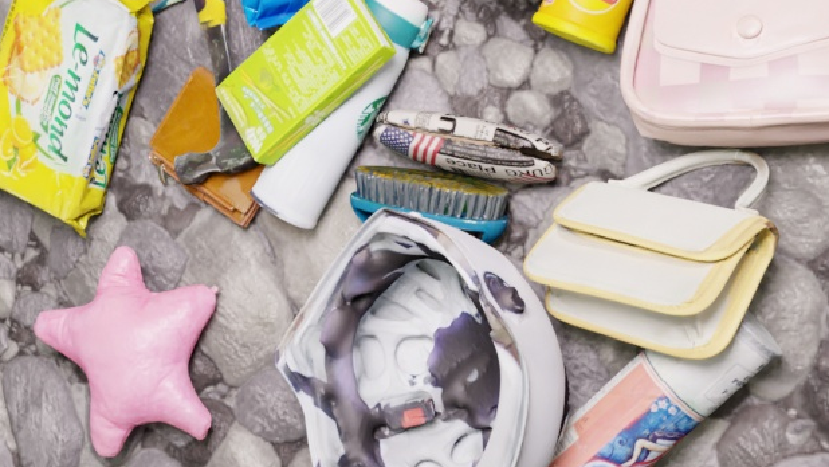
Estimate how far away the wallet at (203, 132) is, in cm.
116.2
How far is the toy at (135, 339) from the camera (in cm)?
114.8
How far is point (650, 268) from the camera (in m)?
0.91
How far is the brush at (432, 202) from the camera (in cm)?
105.2
